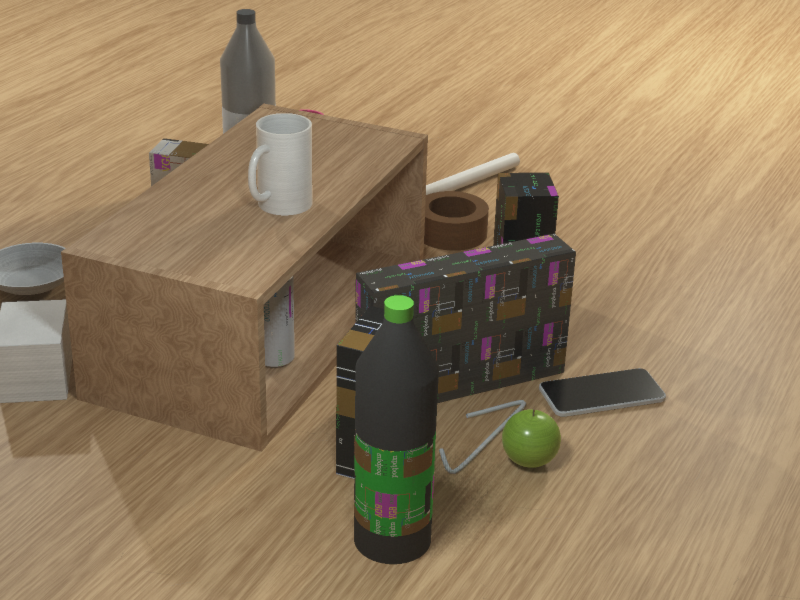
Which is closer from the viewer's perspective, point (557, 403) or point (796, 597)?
point (796, 597)

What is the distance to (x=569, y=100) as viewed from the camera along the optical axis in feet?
9.02

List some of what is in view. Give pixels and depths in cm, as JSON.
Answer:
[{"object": "bottle", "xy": [395, 439], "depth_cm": 146.5}, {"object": "box", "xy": [34, 351], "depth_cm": 176.9}]

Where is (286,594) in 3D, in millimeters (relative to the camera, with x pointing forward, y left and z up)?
(1504, 122, -317)

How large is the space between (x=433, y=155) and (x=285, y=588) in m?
1.16

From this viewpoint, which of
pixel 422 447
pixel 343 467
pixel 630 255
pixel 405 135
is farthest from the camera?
pixel 630 255

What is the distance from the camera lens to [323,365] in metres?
1.87

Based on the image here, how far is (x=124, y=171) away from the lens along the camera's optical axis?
241.6 cm

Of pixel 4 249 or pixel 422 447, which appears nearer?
pixel 422 447

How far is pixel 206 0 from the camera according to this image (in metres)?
3.23

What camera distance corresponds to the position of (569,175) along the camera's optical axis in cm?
244.7

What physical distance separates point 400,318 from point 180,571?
0.38 metres

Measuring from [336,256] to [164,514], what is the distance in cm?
63.3

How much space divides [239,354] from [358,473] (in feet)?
0.80

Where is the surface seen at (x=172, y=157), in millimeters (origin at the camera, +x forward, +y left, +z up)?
(2244, 366, 229)

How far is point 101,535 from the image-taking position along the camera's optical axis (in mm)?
1581

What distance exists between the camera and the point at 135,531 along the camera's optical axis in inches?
62.54

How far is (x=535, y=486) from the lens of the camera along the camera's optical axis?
1679 mm
